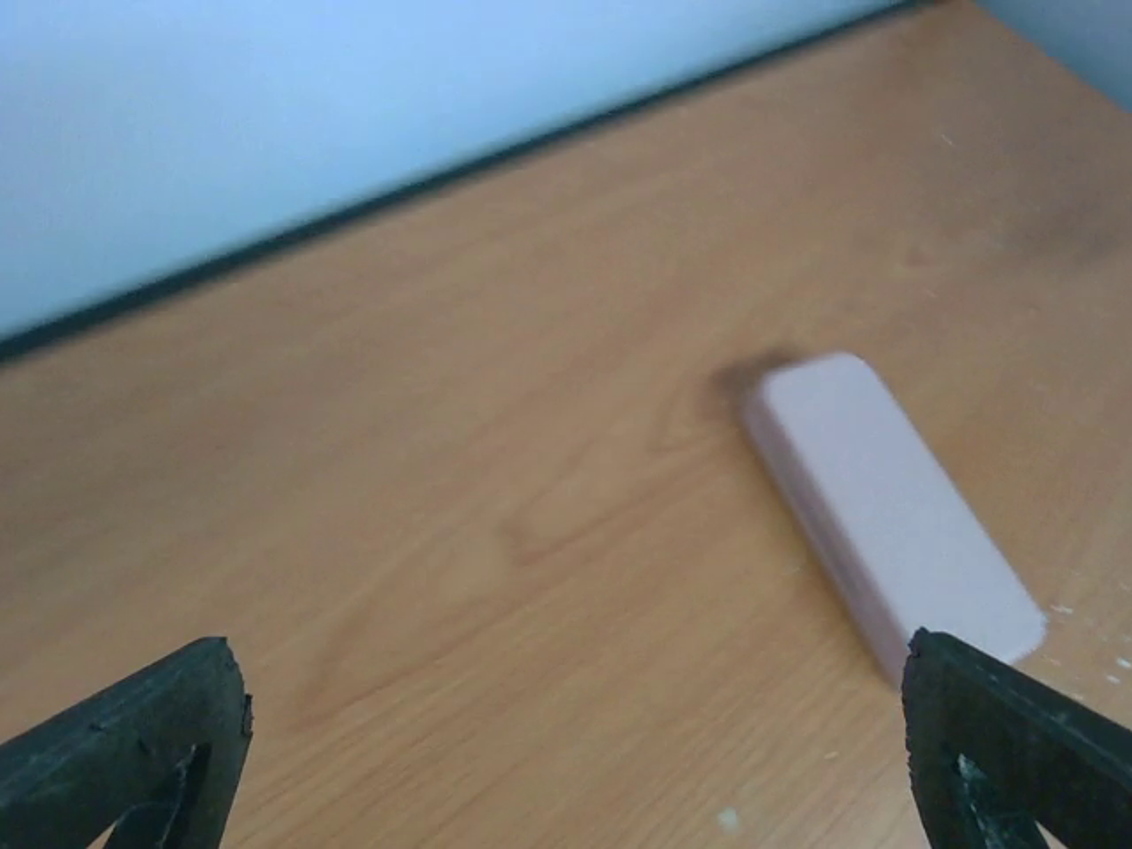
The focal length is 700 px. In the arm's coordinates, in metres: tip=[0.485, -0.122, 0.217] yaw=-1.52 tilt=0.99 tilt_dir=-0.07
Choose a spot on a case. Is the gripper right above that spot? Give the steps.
Case: pixel (883, 512)
Going straight down, the gripper lands at: (481, 785)
Offset right in the picture ≈ 0.178 m
Offset up in the picture ≈ 0.113 m
Picture right, in the arm's axes = (cos(yaw), sin(yaw)) = (cos(-1.52), sin(-1.52)) = (0.051, -0.999)
Picture up, in the arm's axes = (-sin(yaw), cos(yaw)) = (0.999, 0.051)
Move = offset right × picture right + offset up × picture up = 0.178 × (0.051, -0.999) + 0.113 × (0.999, 0.051) = (0.122, -0.172) m
Target = tip + move = (0.485, -0.122) + (0.122, -0.172) = (0.607, -0.294) m
Length of the move = √(0.122² + (-0.172)²) = 0.211 m
Lined up (within 0.02 m)? 0.211 ≥ 0.02, so no
